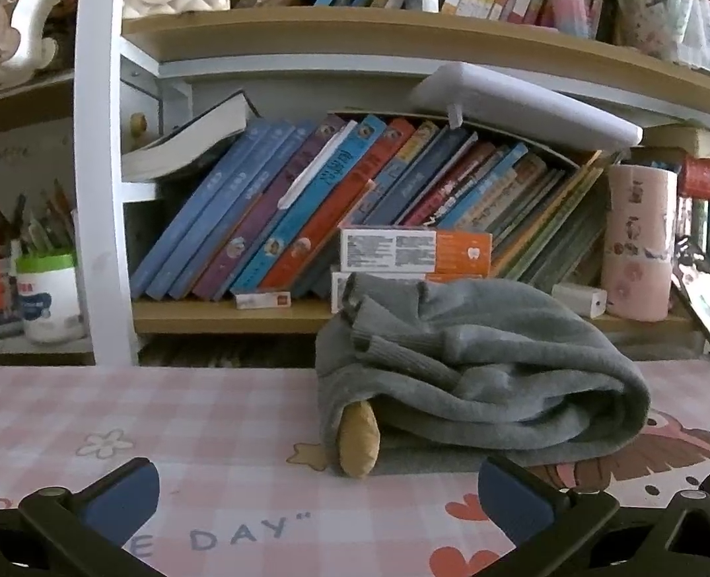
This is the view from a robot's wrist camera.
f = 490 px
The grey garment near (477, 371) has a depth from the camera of 26 cm.
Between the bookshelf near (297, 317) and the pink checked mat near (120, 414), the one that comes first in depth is the pink checked mat.
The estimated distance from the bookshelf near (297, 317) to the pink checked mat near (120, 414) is 18 cm.
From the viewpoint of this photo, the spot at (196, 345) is 48 cm away.
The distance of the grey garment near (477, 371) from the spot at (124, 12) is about 43 cm.
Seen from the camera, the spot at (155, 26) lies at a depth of 38 cm.
